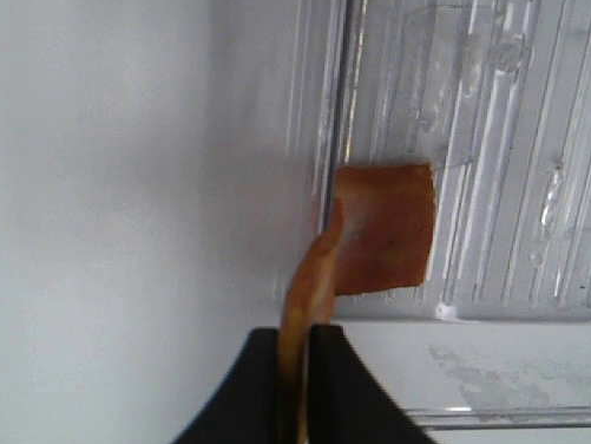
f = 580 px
* **proximity winner point <46, 322> vs point <321, 354>:** Point <321, 354>
* **dist point <129, 1> to point <303, 236>:** 8.8cm
* **camera range to point <129, 1>:** 16.3cm
